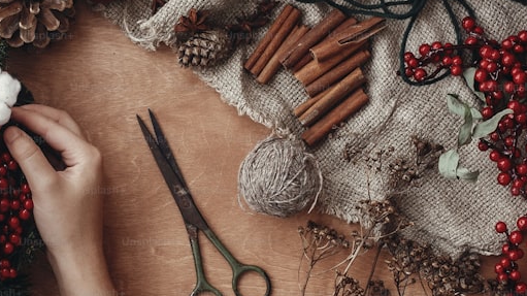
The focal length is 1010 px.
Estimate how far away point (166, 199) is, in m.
0.882
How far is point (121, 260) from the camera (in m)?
0.877
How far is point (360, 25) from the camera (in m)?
0.866
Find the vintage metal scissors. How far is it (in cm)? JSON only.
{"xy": [195, 229], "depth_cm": 87.0}
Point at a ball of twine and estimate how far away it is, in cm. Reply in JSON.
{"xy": [280, 177], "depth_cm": 81.8}
